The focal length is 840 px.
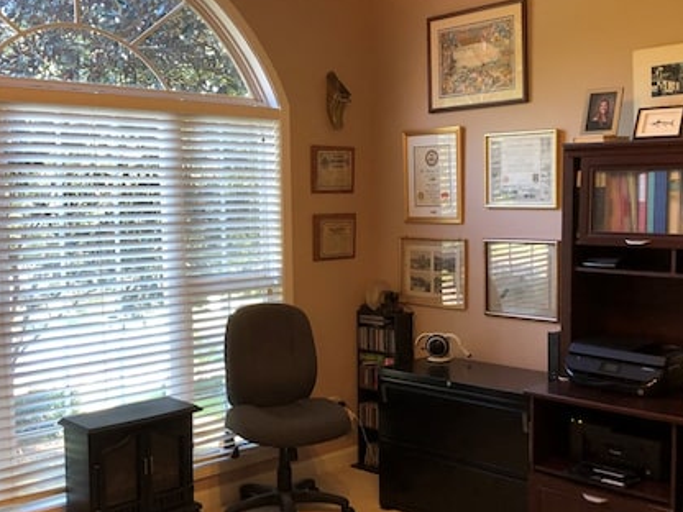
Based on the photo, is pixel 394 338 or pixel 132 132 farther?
pixel 394 338

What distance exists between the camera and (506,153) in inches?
165

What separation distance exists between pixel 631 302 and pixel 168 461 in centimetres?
216

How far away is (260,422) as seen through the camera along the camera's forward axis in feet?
12.6

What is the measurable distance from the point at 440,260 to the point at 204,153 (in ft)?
4.50

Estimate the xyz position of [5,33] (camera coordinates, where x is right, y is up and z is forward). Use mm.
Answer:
(-1377, 912, 3498)

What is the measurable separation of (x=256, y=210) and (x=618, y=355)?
1962 mm

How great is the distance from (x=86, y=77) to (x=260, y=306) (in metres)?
1.32

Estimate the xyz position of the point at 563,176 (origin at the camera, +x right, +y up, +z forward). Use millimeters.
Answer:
(928, 331, 3513)

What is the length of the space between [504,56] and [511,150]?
46 cm

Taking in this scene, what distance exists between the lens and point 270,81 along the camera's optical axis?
4.36 m

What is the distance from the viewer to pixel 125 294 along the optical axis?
3866 millimetres

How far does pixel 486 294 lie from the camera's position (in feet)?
14.2

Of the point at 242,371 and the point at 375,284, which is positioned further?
the point at 375,284

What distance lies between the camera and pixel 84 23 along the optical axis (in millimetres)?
3730

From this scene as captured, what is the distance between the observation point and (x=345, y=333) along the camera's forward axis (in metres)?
4.76

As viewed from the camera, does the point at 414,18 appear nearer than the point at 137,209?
No

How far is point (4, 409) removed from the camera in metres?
3.50

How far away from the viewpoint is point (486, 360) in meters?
4.35

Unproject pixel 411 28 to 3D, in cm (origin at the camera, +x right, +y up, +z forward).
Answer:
(38, 124, 462)

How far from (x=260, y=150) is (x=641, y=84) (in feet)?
6.14
